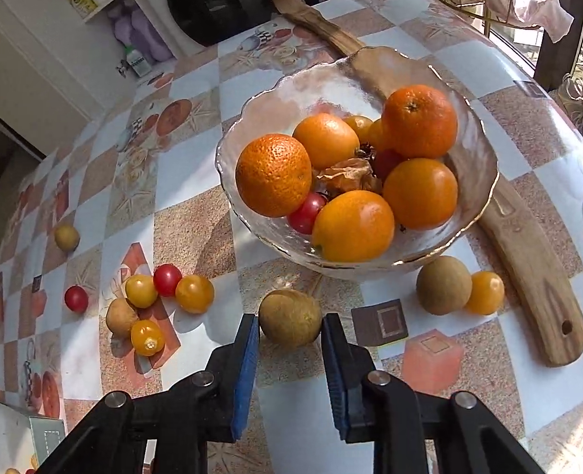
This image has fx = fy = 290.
(1) Checking: how far is point column 59, row 233 from my camera right now in cm?
Solution: 21.3
(2) What's the z-distance of the brown round fruit at pixel column 290, row 317 from the camera in cm?
Solution: 11.2
(3) Taking depth into account, what's the distance between the brown round fruit at pixel column 290, row 317 and point column 506, row 291 in cm?
Solution: 10.8
(4) Tell me the distance from the viewpoint to point column 265, row 85. Use cm.
Solution: 23.5
(5) Depth-wise, which is further back, point column 178, row 296 or point column 506, row 291?
Solution: point column 178, row 296
(6) depth of point column 420, row 168
Use cm.
Solution: 11.8
(7) How far is point column 442, row 365 from where the picture was taken in cm?
Solution: 11.3
